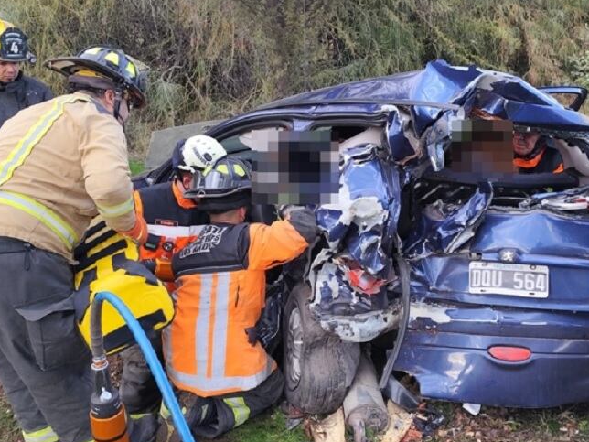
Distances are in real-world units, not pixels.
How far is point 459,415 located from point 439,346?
0.49 meters

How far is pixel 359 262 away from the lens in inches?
105

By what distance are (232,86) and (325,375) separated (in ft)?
21.9

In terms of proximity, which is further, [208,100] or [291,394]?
[208,100]

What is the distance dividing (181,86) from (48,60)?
244 inches

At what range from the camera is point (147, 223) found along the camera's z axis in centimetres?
331

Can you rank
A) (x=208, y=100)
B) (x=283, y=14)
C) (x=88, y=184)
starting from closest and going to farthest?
(x=88, y=184)
(x=283, y=14)
(x=208, y=100)

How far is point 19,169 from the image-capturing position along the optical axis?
255 centimetres

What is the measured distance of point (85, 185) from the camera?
2544mm

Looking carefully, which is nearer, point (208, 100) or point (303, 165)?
point (303, 165)

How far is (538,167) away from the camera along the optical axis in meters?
3.62

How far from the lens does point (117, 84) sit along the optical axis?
9.36ft

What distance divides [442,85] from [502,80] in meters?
0.28

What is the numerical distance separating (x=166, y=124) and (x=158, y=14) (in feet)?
5.22

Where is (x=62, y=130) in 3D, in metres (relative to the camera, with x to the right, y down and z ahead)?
(-0.92, -0.36, 2.59)

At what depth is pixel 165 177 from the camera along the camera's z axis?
4055 mm

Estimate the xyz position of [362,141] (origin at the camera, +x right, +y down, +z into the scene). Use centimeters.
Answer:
(31, -37, 295)

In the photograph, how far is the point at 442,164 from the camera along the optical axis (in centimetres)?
278

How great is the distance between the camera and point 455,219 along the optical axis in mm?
2803

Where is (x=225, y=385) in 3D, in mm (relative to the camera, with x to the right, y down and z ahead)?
(-316, 757, 2979)

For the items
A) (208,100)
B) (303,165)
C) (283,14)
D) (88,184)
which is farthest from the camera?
(208,100)

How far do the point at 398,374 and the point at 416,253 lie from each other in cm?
74
